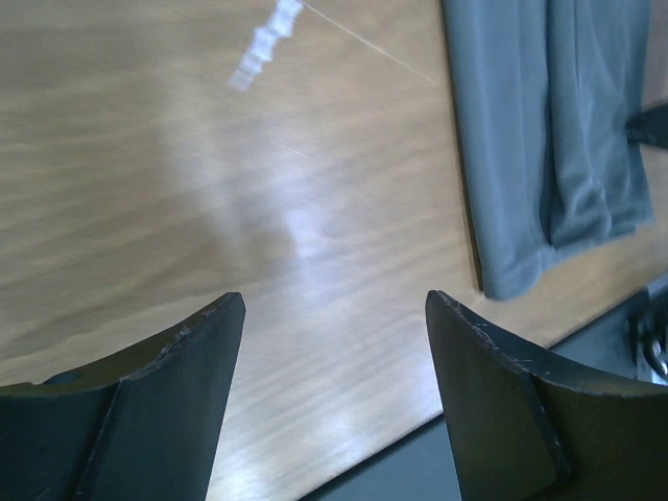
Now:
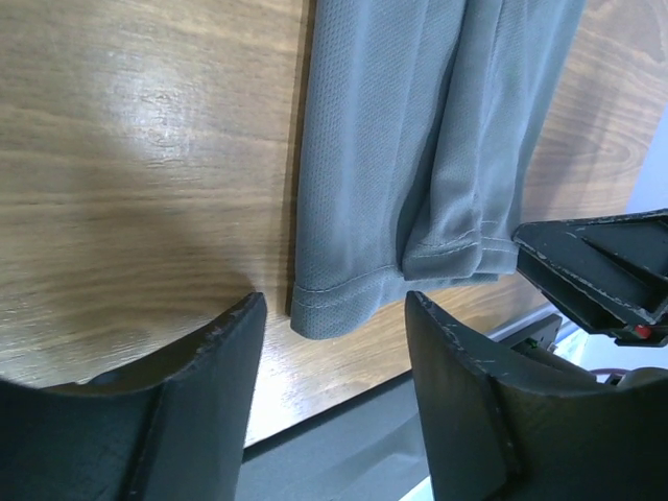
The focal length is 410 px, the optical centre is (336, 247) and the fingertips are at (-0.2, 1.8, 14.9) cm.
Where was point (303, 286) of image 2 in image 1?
[487, 269]
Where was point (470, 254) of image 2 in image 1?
[601, 221]
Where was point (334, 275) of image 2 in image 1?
[505, 257]
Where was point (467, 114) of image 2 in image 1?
[570, 128]
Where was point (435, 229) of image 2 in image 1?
[569, 210]
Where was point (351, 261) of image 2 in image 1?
[513, 246]
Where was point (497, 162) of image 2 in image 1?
[606, 145]
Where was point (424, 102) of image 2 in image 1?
[535, 131]
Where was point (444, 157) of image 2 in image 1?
[561, 161]
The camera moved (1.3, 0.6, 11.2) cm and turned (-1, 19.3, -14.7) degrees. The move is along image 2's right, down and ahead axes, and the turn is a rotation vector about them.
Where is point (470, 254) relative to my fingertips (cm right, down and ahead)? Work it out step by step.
In image 1: (601, 221)
Lens distortion: small, but the point shifts too little to triangulate reliably
Depth ≈ 18.9 cm
Right of the camera = (x - centre x) * depth / focal length = (470 - 336) * 18.9 / 410 = 6.2 cm
Down from the camera = (y - centre y) * depth / focal length = (254 - 247) * 18.9 / 410 = 0.3 cm
Offset = (right, down, depth) - fingertips = (6.2, 0.3, 18.9) - (-0.2, 1.8, 14.9) = (6.4, -1.5, 4.0) cm
Is that point where the fingertips would close? no
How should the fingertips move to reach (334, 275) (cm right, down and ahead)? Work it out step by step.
In image 1: (505, 257)
Lens distortion: small, but the point shifts too little to triangulate reliably
Depth ≈ 15.9 cm
Right of the camera = (x - centre x) * depth / focal length = (334 - 336) * 15.9 / 410 = -0.1 cm
Down from the camera = (y - centre y) * depth / focal length = (275 - 247) * 15.9 / 410 = 1.1 cm
Offset = (right, down, depth) - fingertips = (-0.1, 1.1, 15.9) - (-0.2, 1.8, 14.9) = (0.1, -0.7, 1.0) cm
Is that point where the fingertips would close? maybe
